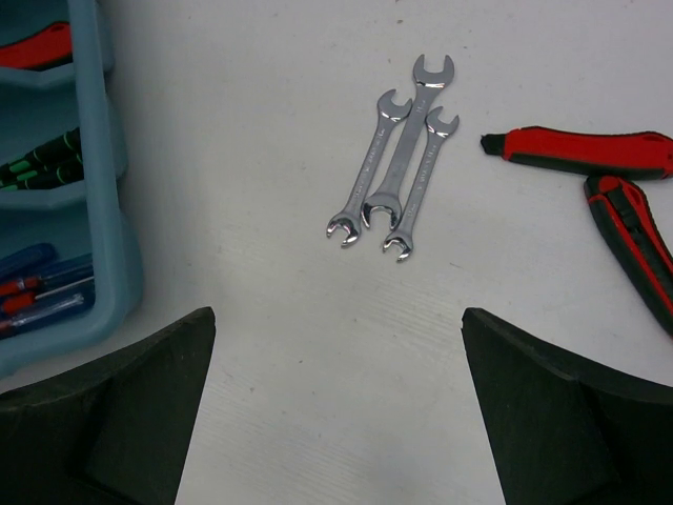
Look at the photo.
> 80 cm: is the spare pliers at (584, 153) farther than that from the camera?
no
> 21 cm: is the spot at (525, 92) farther than that from the camera?
yes
> 30 cm: is the spot at (492, 86) farther than that from the camera?
yes
> 60 cm: is the spot at (296, 34) farther than that from the camera?
no
